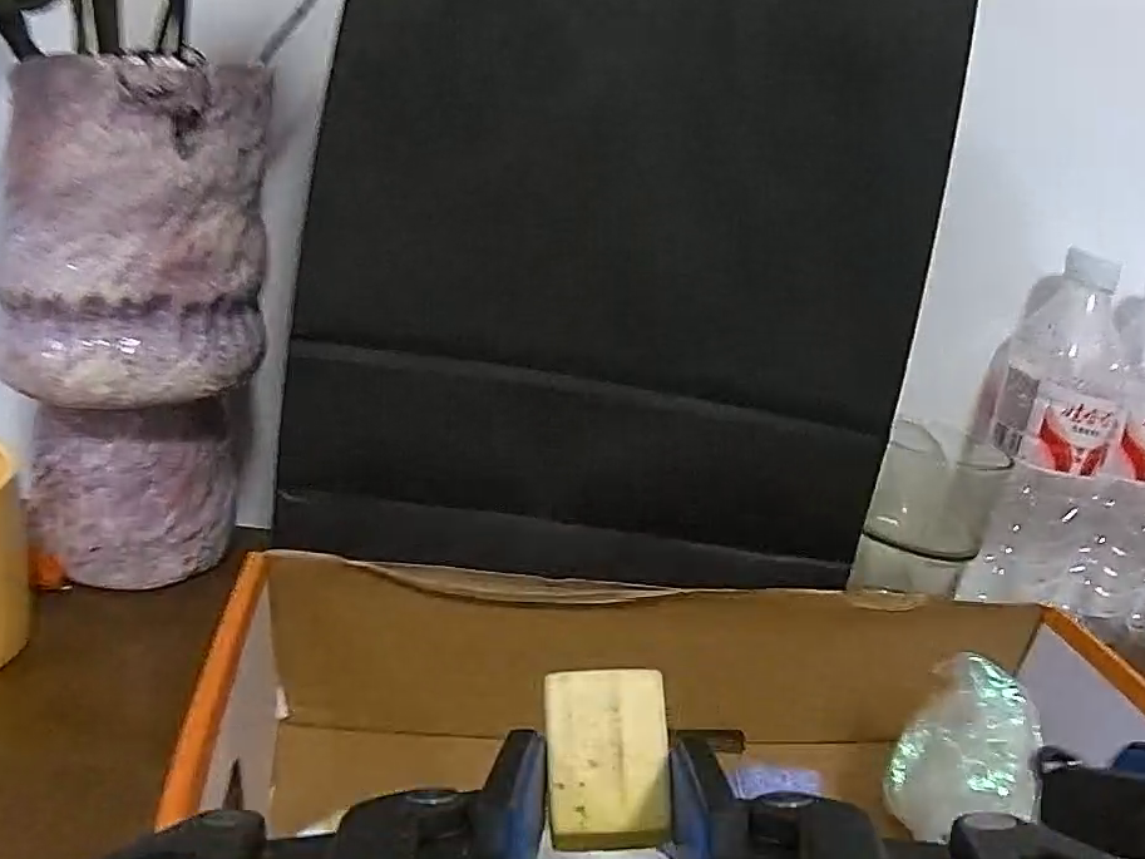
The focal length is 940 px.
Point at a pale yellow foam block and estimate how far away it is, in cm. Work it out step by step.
Location: (602, 753)
Edges: (606, 670), (606, 849)
Apparent size = 849 - 670 = 179 px
Physical size ≈ 2.7 cm
Depth = focal length * physical size / apparent size = 940 * 2.7 / 179 = 14.2 cm
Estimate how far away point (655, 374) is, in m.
0.38
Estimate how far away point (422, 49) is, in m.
0.33
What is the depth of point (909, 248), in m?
0.36
